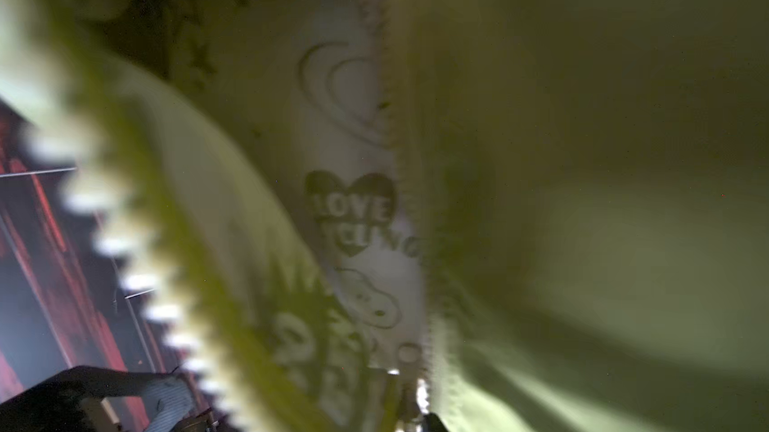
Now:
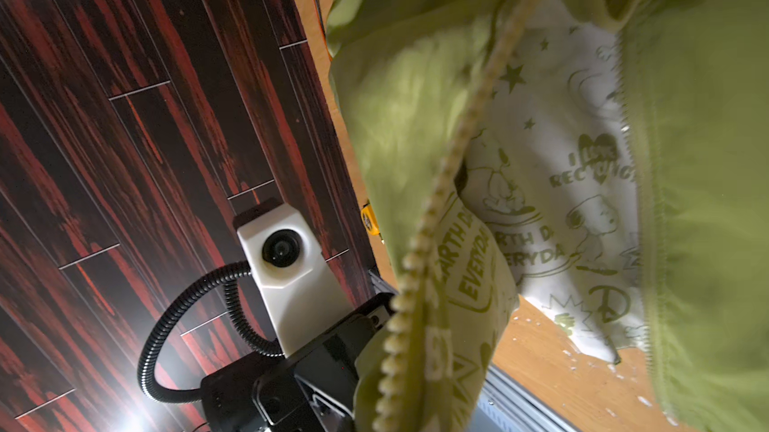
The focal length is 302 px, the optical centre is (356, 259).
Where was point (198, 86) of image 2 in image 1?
out of view
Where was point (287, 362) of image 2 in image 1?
moved
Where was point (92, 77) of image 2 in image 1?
out of view
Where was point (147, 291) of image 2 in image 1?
out of view
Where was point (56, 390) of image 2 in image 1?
out of view
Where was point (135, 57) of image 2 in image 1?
out of view
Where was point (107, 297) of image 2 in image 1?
out of view
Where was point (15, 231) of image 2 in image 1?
out of view
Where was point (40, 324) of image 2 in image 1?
out of view
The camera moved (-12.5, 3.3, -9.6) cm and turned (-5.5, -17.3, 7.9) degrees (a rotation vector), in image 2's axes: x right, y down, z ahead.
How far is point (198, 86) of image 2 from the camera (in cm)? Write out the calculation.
Same point in image 1: out of view, so can't triangulate
Estimated depth: about 60.6 cm
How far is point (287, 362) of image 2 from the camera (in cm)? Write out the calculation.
Same point in image 1: it moved, so can't triangulate
Estimated depth: about 17.2 cm
